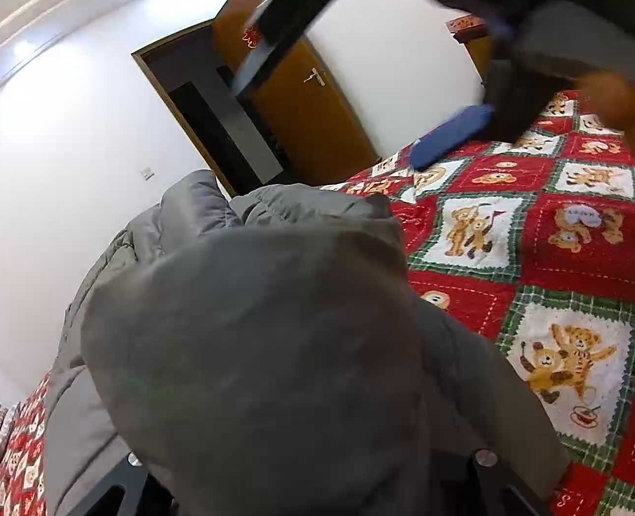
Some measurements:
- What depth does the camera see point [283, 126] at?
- Around 2659 millimeters
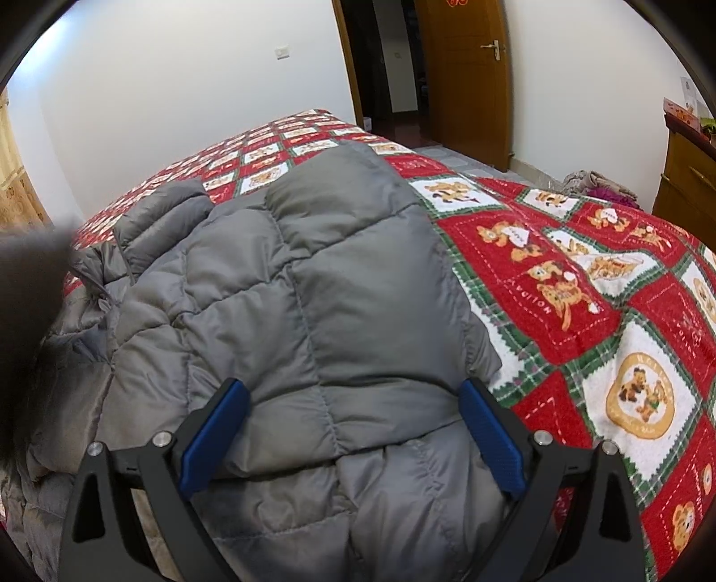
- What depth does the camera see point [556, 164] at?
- Around 1191 millimeters
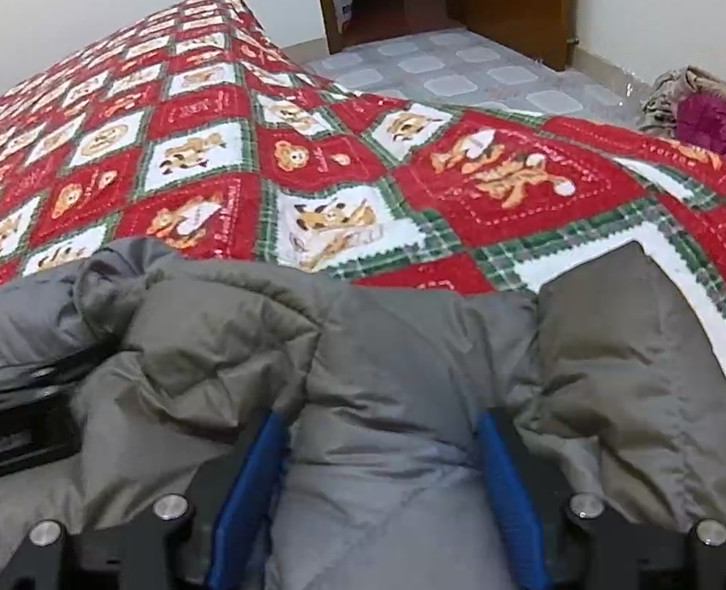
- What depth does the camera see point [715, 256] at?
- Around 149 millimeters
